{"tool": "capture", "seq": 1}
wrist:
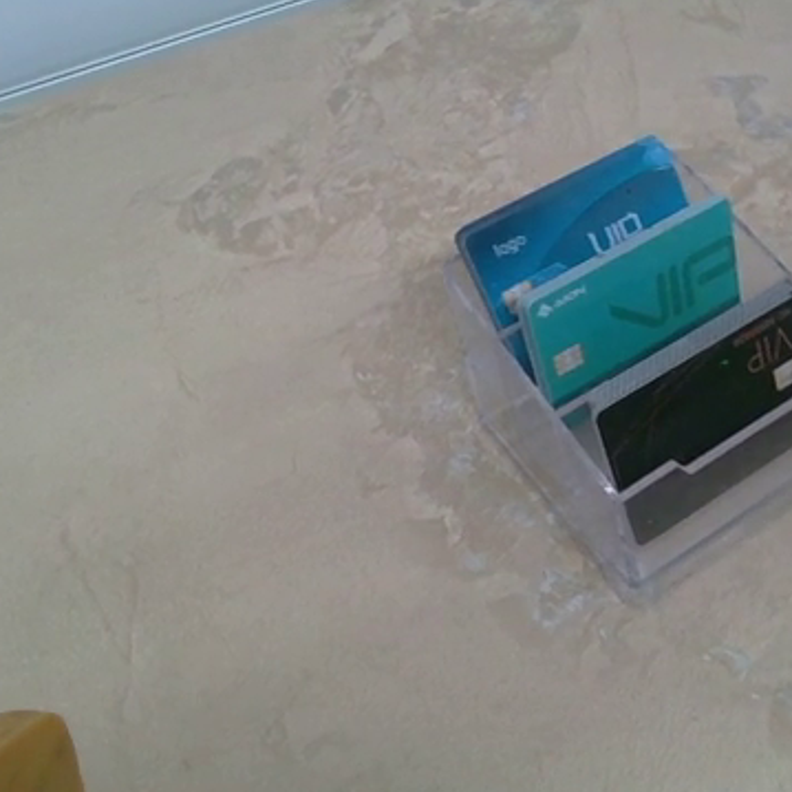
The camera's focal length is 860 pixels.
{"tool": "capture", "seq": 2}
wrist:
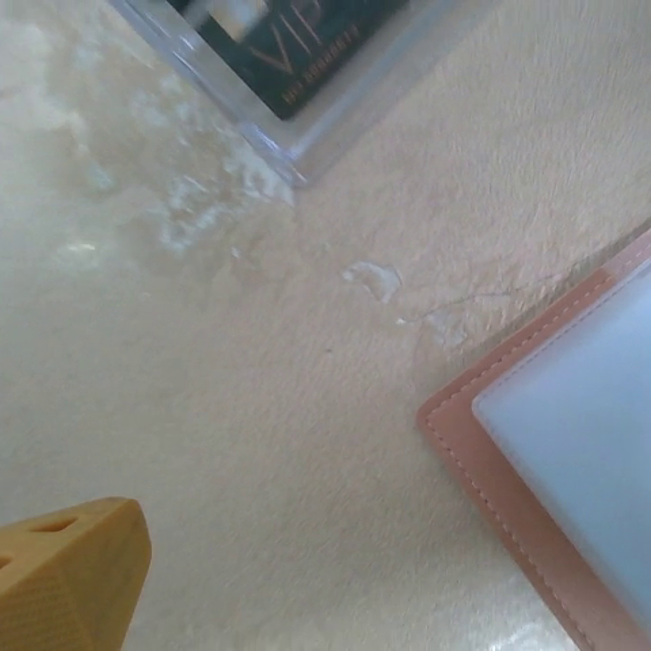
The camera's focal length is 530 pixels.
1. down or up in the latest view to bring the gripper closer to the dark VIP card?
Up.
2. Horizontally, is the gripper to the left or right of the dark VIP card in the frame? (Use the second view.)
Right.
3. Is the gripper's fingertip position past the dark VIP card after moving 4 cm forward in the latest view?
No.
